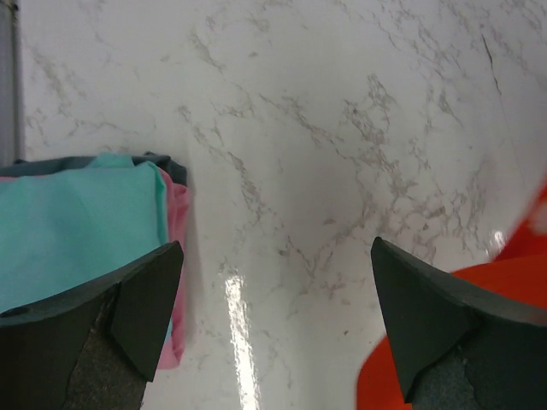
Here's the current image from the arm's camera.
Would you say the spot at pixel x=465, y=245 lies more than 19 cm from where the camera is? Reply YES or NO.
YES.
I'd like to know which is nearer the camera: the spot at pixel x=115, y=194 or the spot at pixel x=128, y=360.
The spot at pixel x=128, y=360.
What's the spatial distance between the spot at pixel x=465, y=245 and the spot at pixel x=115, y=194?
37.4 cm.
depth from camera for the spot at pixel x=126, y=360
9.6 cm.
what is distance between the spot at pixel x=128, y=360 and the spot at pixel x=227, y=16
43.9 cm.
